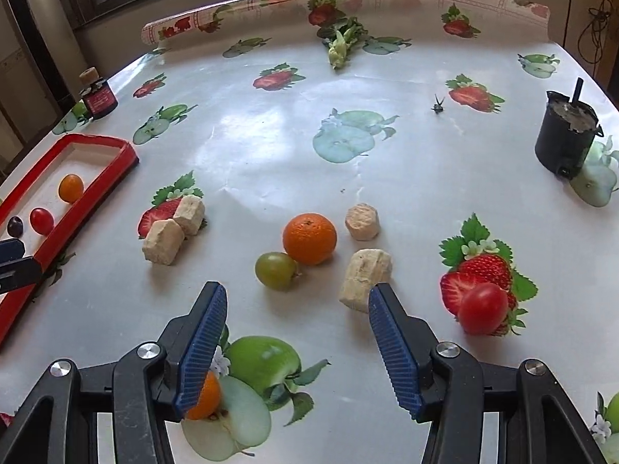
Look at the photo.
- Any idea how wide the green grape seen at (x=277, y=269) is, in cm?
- Around 2.6 centimetres
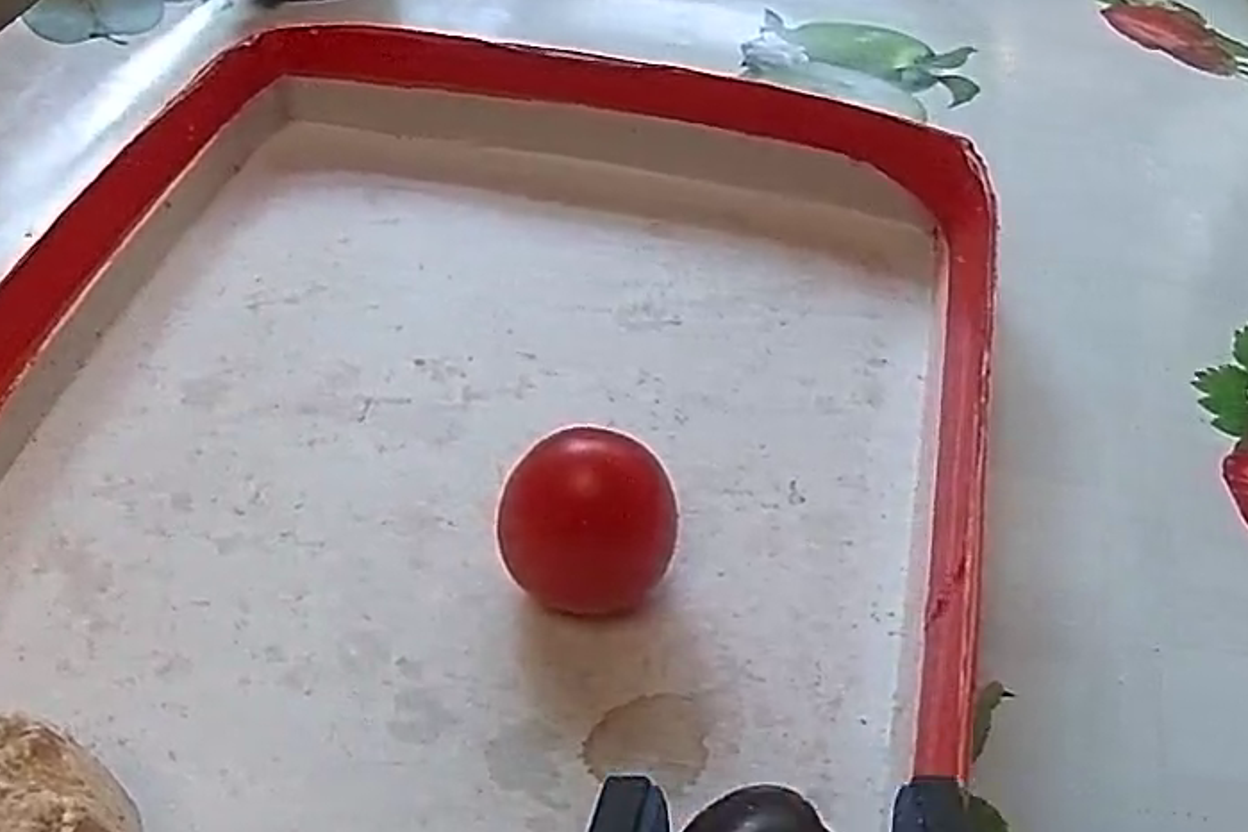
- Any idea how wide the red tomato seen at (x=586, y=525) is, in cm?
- Around 3.0 centimetres
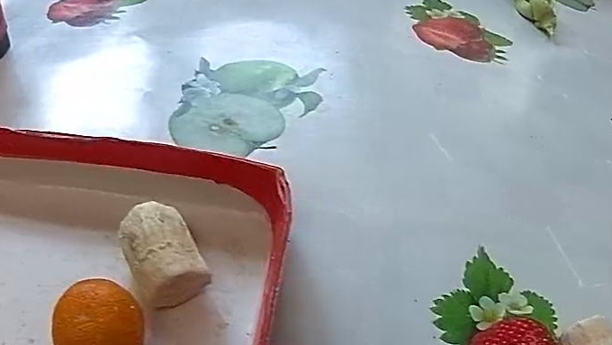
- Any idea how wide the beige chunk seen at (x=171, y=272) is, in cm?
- Around 2.6 centimetres
